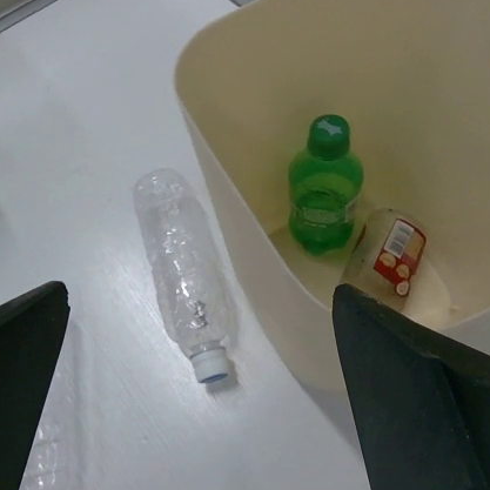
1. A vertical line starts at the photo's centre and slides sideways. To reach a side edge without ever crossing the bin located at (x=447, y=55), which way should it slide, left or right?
left
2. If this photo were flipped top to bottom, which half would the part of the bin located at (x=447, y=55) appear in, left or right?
right
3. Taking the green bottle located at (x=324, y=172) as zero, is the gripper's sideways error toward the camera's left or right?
left
